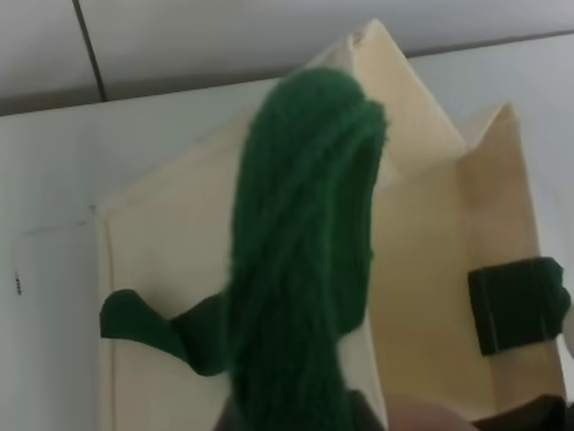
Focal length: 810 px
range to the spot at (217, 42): 0.583m
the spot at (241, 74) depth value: 0.623m
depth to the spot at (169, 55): 0.591m
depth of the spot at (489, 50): 0.580m
